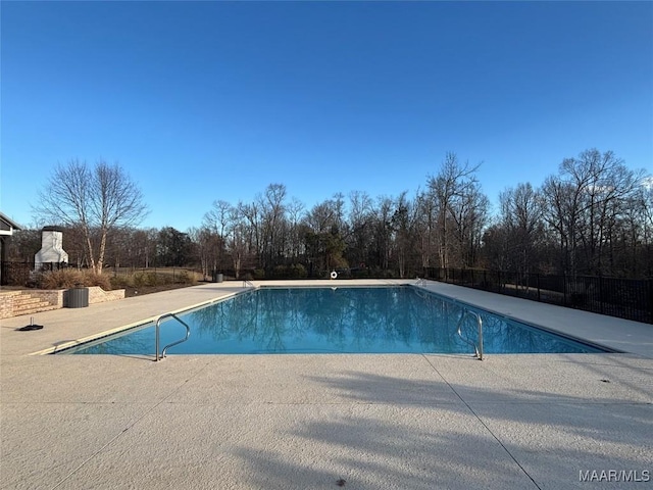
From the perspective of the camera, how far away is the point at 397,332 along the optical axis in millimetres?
9289

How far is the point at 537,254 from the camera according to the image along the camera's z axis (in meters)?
22.8

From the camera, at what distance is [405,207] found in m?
34.2

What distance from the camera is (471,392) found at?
382 cm

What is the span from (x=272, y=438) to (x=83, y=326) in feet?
24.7

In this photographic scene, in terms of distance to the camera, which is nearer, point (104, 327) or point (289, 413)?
point (289, 413)

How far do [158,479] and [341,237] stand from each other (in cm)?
3004

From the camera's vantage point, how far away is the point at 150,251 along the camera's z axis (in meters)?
41.8

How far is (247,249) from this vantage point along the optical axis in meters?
33.6

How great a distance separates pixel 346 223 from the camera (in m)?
35.5

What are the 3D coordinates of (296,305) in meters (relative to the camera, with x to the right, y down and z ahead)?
(-1.33, 2.69, 15.00)

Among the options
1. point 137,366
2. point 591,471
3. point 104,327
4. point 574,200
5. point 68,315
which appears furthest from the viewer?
point 574,200

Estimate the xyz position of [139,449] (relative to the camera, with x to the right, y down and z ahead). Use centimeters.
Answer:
(-146, 159, 263)

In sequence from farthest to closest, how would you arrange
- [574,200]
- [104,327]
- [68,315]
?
1. [574,200]
2. [68,315]
3. [104,327]

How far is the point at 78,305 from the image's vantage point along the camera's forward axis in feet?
37.2

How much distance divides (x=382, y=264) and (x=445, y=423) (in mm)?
30620

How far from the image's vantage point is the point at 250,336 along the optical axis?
8.91 metres

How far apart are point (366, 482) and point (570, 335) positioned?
6.46 meters

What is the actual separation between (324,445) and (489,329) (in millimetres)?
7505

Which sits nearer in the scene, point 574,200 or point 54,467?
point 54,467

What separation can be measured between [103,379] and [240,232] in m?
30.5

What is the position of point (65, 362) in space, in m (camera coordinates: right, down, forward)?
(-4.00, 1.81, 5.20)

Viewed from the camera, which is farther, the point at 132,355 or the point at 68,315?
the point at 68,315
